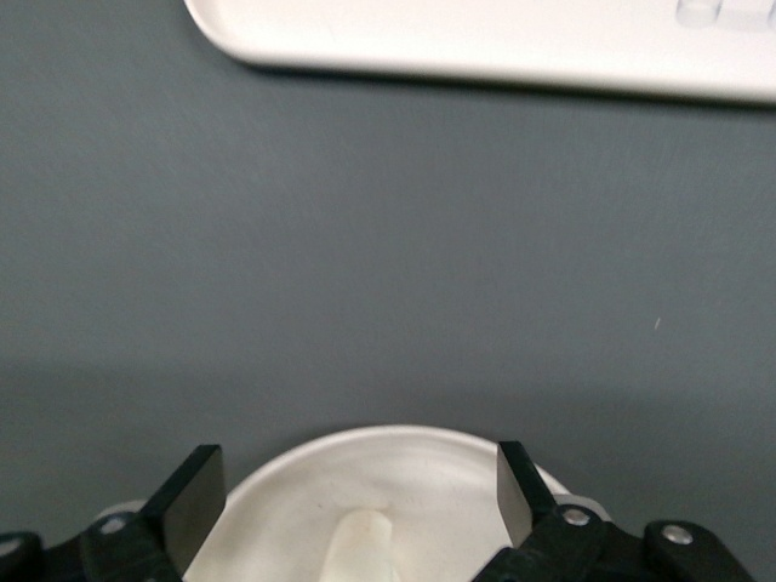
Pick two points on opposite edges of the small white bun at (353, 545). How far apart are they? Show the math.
Actual size ≈ 2.9 cm
Opposite edges: (329, 545), (392, 545)
Size in the image = 392 − 329 = 63 px
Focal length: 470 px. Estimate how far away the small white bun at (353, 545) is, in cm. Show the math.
Depth = focal length × actual size ÷ size in the image = 470 × 2.9 ÷ 63 = 21.6 cm
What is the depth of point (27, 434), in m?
0.224
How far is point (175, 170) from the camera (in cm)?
21.8
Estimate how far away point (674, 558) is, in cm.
9.1
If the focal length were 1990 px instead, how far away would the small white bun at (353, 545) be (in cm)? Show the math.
Depth = focal length × actual size ÷ size in the image = 1990 × 2.9 ÷ 63 = 91.6 cm
